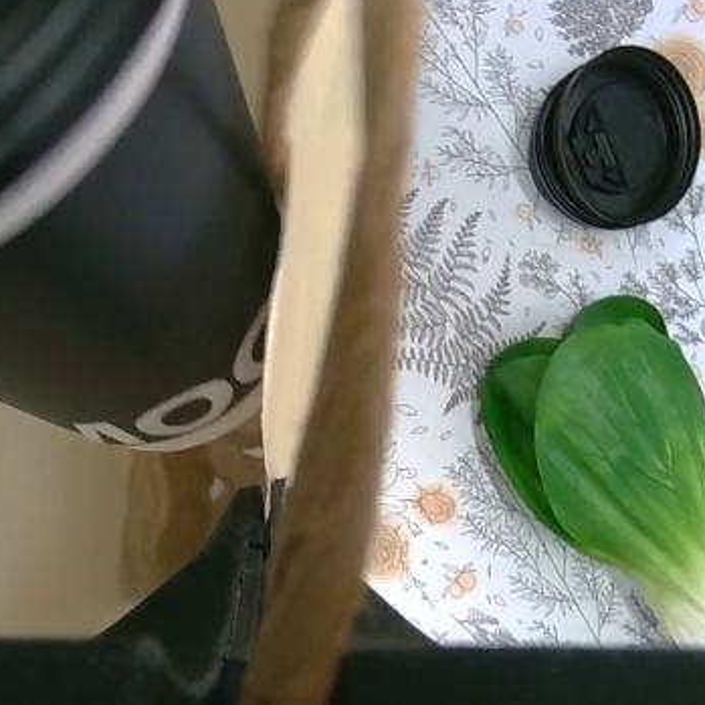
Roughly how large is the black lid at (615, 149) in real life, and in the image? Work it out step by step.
Physical size: about 9.2 cm
Edges: (615, 49), (615, 227)
Size in pixels = 227 - 49 = 178 px
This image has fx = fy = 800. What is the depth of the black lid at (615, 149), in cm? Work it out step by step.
Distance = focal length * physical size / size in pixels = 800 * 9.2 / 178 = 41.3 cm
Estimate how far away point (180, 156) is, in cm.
10.1
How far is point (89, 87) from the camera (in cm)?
7.8
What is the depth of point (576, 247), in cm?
45.1
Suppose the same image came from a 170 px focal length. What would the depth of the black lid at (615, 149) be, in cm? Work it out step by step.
Distance = focal length * physical size / size in pixels = 170 * 9.2 / 178 = 8.8 cm
